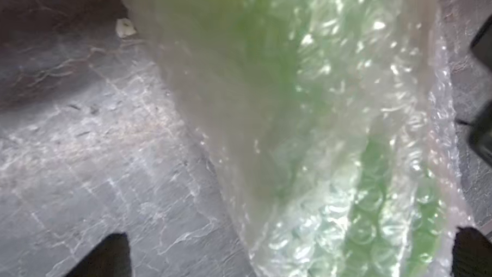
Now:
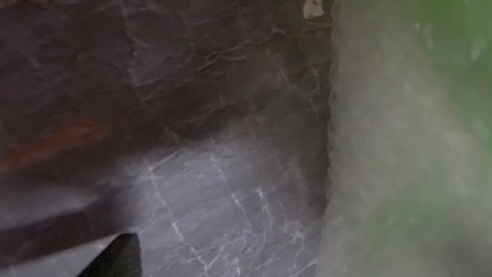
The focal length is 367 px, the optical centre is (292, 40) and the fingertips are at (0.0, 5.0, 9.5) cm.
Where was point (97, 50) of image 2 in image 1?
out of view
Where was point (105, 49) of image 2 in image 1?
out of view
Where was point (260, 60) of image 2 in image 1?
[86, 73]
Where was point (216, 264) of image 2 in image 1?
[82, 246]
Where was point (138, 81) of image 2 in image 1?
out of view
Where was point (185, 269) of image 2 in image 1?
[51, 253]
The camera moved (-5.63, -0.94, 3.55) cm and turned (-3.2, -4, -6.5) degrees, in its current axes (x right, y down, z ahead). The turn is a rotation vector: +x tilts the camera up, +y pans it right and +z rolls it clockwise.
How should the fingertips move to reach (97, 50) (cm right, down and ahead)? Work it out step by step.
Match in image 1: out of view, so can't triangulate
Estimated depth ≈ 8.4 cm
Right of the camera = (x − centre x) × depth ÷ focal length = (97 − 292) × 8.4 ÷ 367 = -4.5 cm
Down from the camera = (y − centre y) × depth ÷ focal length = (50 − 40) × 8.4 ÷ 367 = 0.2 cm
From the fingertips = (right, down, depth) − fingertips = (-4.5, 0.2, 8.4) − (0.0, 5.0, 9.5) = (-4.5, -4.8, -1.1) cm
If I closed now, would that point be between the fingertips? no
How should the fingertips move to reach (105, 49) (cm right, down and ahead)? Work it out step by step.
Match in image 1: out of view, so can't triangulate
Estimated depth ≈ 8.4 cm
Right of the camera = (x − centre x) × depth ÷ focal length = (105 − 292) × 8.4 ÷ 367 = -4.3 cm
Down from the camera = (y − centre y) × depth ÷ focal length = (49 − 40) × 8.4 ÷ 367 = 0.2 cm
From the fingertips = (right, down, depth) − fingertips = (-4.3, 0.2, 8.4) − (0.0, 5.0, 9.5) = (-4.3, -4.8, -1.1) cm
If I closed now, would that point be between the fingertips? no
